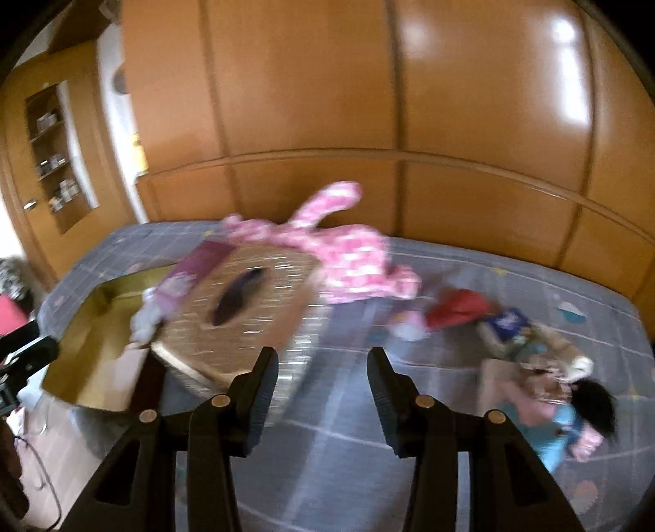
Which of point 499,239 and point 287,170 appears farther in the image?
point 287,170

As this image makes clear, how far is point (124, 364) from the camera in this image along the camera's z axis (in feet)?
0.877

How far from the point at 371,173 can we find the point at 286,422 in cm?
42.6

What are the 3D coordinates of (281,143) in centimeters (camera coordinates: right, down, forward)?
(-8.2, -29.0, 44.8)

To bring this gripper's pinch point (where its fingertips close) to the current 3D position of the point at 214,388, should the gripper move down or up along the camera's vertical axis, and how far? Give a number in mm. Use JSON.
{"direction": "down", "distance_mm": 46}

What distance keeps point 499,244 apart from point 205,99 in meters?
0.714

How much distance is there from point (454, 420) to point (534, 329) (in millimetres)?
306

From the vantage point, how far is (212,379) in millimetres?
169

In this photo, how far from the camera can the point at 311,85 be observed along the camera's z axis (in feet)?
1.142

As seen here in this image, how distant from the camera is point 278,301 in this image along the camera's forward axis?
21.9cm

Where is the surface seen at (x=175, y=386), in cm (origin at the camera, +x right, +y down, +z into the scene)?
(-18.6, 12.7, 26.2)

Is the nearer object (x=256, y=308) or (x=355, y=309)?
(x=256, y=308)

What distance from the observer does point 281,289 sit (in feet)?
0.756

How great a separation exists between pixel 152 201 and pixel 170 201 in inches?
4.64

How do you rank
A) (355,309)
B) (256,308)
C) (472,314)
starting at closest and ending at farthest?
(256,308)
(472,314)
(355,309)

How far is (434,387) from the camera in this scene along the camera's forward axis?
246 mm

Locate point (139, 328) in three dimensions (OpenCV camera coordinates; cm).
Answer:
(-27.9, 6.4, 30.7)

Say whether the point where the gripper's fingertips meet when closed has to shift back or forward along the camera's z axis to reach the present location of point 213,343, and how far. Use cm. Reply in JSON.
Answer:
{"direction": "forward", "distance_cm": 5.8}

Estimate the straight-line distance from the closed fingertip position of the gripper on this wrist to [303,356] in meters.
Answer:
0.117

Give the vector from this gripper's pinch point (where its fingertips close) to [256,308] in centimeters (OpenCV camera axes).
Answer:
(-5.8, -1.7, 8.3)

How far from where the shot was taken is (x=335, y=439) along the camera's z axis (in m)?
0.215

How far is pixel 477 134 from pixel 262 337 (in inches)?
17.34

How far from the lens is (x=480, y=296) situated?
0.956 feet

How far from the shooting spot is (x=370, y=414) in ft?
0.762

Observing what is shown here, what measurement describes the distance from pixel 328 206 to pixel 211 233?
37.5 centimetres

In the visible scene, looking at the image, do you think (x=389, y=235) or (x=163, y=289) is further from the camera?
(x=389, y=235)

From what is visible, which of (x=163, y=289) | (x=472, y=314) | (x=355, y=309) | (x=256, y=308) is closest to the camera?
(x=256, y=308)
